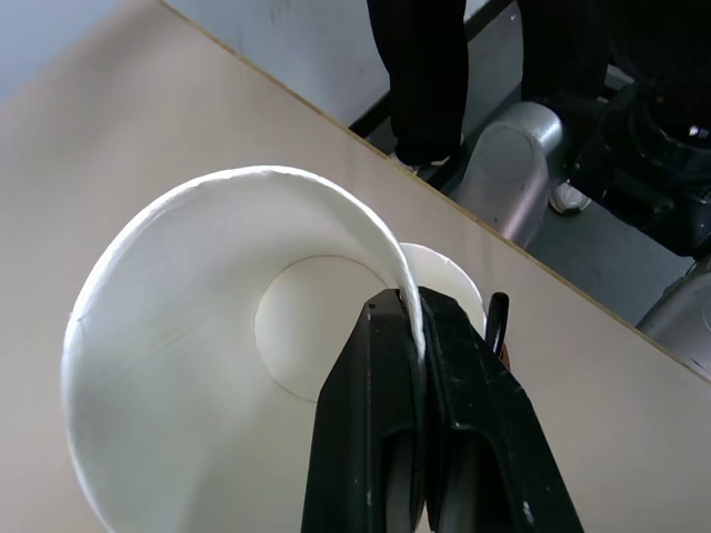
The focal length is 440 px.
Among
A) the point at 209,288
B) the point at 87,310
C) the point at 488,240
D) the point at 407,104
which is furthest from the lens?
the point at 407,104

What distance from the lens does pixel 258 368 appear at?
0.146m

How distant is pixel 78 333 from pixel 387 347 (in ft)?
0.191

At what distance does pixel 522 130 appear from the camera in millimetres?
390

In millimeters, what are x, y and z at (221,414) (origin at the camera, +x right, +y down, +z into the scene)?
(-38, 41, 124)

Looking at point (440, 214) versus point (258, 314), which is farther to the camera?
point (440, 214)

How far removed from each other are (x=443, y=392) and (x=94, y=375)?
6.7 cm

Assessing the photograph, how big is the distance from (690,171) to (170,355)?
371mm

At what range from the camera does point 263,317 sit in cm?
15.0

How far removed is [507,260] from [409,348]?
0.758ft

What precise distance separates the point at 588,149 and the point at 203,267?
14.91 inches

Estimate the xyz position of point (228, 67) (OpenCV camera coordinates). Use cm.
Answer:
(-12.0, -19.2, 41.2)

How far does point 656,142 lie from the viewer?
1.066 ft

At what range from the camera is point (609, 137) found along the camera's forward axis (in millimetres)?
360

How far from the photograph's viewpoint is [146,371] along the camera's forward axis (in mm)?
101

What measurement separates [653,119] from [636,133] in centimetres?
2.2

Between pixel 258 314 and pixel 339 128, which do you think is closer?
pixel 258 314

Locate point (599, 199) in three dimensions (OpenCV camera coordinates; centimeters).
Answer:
(21.9, -6.3, 39.0)

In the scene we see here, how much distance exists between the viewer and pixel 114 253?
0.083 metres

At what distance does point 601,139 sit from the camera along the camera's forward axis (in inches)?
14.44

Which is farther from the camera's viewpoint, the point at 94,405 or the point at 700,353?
the point at 700,353

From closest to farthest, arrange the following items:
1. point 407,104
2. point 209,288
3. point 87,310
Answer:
point 87,310 → point 209,288 → point 407,104

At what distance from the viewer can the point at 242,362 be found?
142 millimetres
